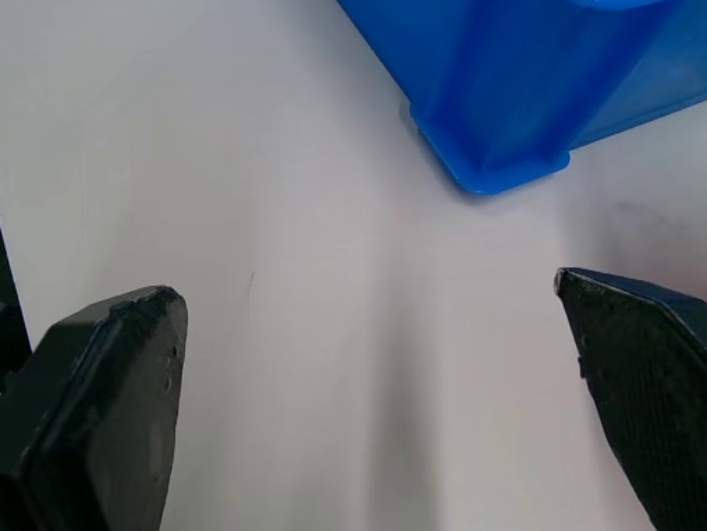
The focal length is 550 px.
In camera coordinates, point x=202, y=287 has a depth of 7 inches.
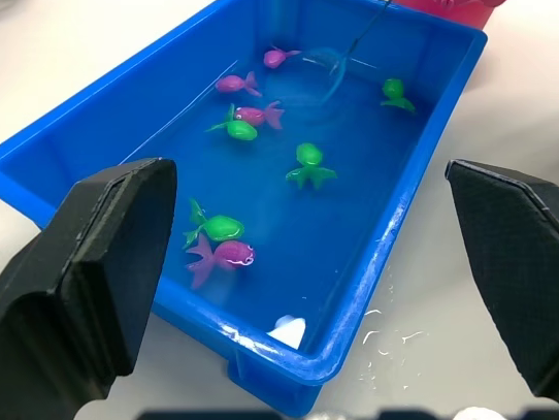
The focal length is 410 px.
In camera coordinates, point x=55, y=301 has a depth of 2 inches.
